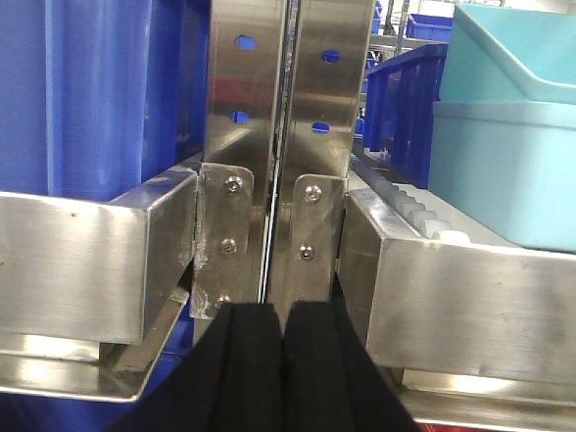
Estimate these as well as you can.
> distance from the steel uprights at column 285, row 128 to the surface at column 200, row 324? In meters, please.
about 0.18 m
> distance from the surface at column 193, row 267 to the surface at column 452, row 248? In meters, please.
about 0.21 m
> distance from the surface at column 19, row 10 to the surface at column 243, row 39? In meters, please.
about 0.13 m
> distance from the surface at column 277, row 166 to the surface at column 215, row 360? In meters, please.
about 0.24 m
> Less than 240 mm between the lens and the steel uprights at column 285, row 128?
no
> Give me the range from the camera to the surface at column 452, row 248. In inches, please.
about 9 in
